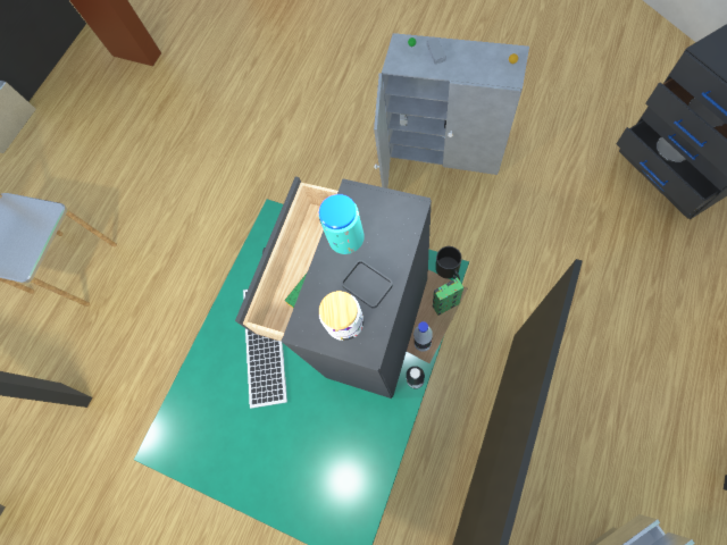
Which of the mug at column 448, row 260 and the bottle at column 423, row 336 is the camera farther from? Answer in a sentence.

Ranking the mug at column 448, row 260 and the bottle at column 423, row 336 by depth, the farther comes out as the mug.

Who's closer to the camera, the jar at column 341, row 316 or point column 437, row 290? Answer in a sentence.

From the camera's viewpoint, the closer of the jar at column 341, row 316 and point column 437, row 290 is the jar at column 341, row 316.

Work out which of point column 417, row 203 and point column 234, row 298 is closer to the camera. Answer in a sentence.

When point column 417, row 203 and point column 234, row 298 are compared by distance to the camera, the closer is point column 417, row 203.

